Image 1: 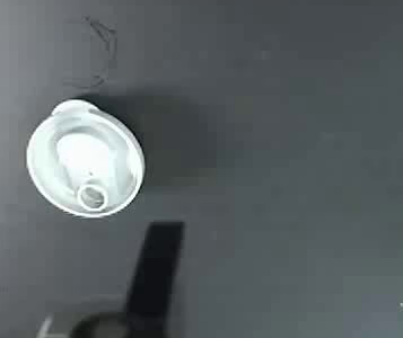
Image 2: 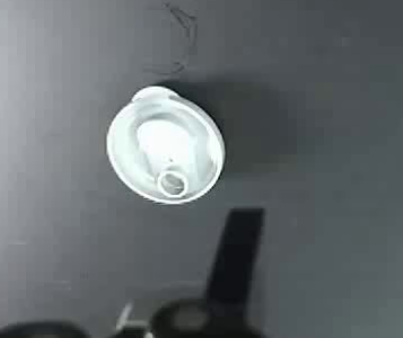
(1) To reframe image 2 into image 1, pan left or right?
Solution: Right.
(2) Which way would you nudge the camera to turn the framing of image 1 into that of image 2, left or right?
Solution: Left.
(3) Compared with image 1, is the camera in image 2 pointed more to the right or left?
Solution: Left.
